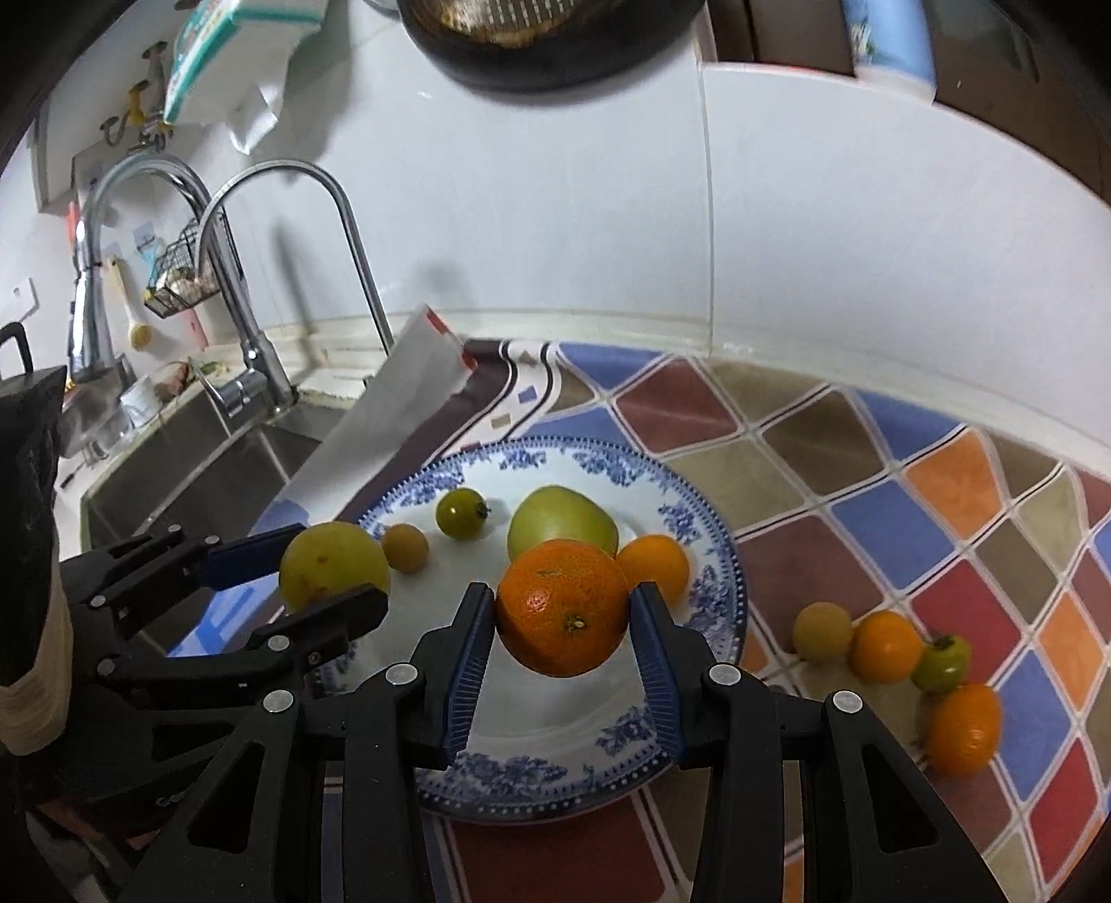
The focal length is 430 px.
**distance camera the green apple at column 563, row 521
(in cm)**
17.8 cm.

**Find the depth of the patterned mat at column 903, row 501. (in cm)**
20.9 cm.

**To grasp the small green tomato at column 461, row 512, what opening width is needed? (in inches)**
1.1 in.

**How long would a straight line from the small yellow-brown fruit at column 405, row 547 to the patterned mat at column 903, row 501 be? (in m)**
0.302 m.

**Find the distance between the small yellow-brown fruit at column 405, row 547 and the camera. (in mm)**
215 mm.

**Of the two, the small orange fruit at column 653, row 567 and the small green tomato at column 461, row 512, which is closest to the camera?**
The small orange fruit.

